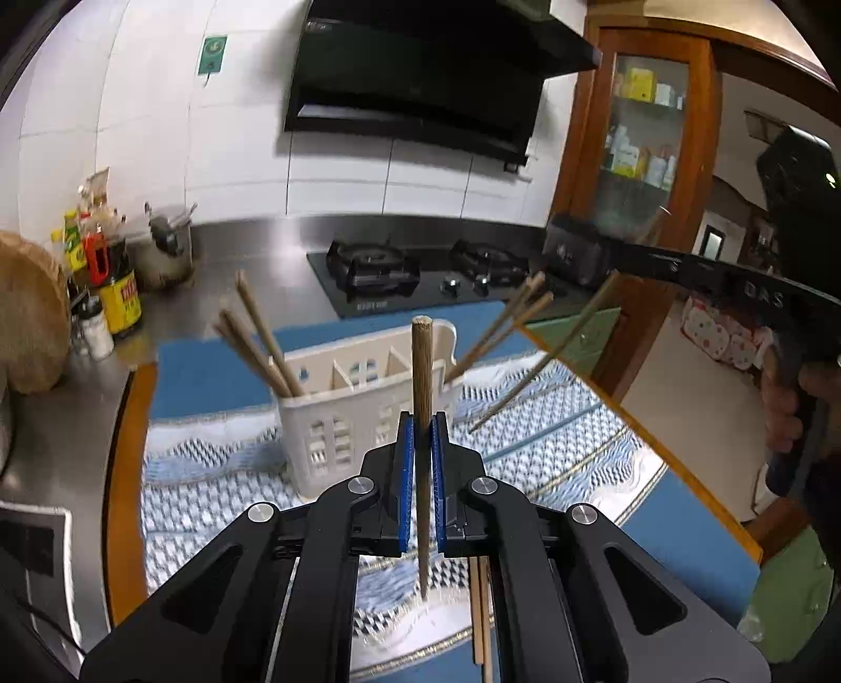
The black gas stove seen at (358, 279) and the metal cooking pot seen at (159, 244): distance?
Around 50.7 centimetres, point to point.
